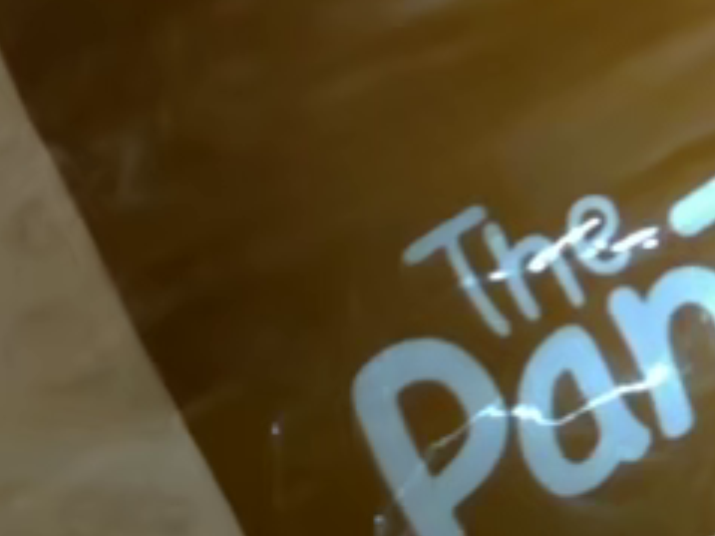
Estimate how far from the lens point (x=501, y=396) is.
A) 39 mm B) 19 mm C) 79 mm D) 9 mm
C)
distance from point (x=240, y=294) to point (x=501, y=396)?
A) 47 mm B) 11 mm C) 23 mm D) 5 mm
C)
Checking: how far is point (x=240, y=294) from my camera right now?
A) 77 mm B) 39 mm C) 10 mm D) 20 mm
A)
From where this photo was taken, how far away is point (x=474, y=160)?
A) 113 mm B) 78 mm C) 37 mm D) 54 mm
B)
